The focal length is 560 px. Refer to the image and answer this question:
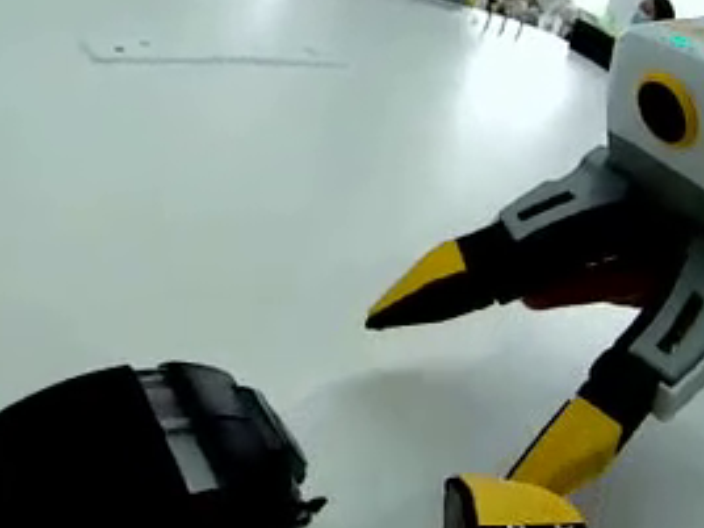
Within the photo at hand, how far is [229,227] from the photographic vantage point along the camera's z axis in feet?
1.00

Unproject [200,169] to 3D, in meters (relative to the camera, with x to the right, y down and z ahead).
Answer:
(-0.096, -0.061, 0.343)

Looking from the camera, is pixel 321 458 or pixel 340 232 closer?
pixel 321 458

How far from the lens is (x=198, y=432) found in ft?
0.34

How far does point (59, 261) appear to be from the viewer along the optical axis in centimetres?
23.7

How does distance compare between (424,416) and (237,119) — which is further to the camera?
(237,119)

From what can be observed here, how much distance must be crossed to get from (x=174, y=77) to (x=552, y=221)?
366 millimetres

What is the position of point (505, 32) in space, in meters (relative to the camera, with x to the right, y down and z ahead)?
(0.462, -0.622, 1.430)

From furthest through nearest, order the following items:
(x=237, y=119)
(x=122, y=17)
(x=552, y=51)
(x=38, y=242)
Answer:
(x=552, y=51), (x=122, y=17), (x=237, y=119), (x=38, y=242)

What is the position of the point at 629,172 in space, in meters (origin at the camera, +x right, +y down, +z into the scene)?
(0.113, -0.033, 0.200)

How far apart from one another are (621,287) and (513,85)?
741 millimetres

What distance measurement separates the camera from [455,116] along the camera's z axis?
1.983 ft

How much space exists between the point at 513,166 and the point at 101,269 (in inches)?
16.74

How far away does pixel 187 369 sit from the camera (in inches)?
4.61

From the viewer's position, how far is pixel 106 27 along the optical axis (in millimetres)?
502

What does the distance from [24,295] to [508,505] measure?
20.9cm

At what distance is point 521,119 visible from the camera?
70.9 cm

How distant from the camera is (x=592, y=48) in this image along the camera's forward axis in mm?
1823

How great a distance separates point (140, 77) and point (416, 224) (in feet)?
0.85

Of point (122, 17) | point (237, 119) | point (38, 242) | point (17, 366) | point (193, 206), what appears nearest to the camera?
point (17, 366)

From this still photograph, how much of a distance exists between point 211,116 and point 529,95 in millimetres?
614

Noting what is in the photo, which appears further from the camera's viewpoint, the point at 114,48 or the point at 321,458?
the point at 114,48

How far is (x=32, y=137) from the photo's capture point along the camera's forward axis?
1.009 ft
